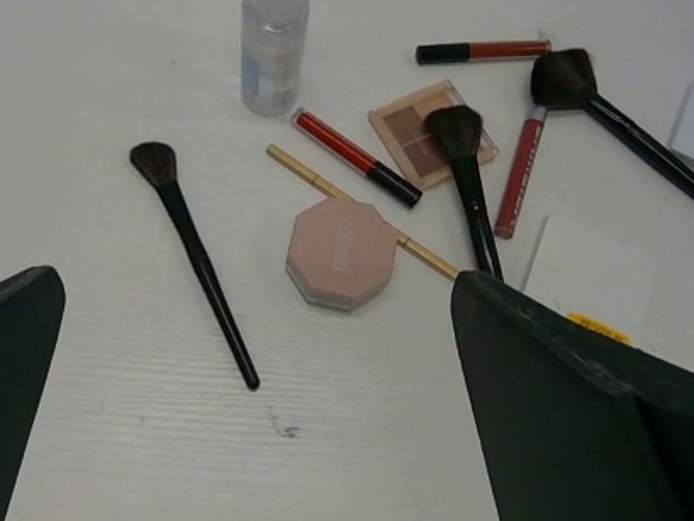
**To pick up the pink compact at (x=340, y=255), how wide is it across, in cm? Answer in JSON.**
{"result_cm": 6.2}

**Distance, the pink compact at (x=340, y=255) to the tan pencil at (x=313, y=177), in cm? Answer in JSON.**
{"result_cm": 6.9}

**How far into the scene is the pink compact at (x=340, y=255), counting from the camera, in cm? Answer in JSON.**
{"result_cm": 39.3}

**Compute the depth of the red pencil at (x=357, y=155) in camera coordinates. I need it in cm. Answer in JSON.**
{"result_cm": 44.3}

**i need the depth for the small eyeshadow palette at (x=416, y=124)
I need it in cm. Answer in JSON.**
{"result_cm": 46.1}

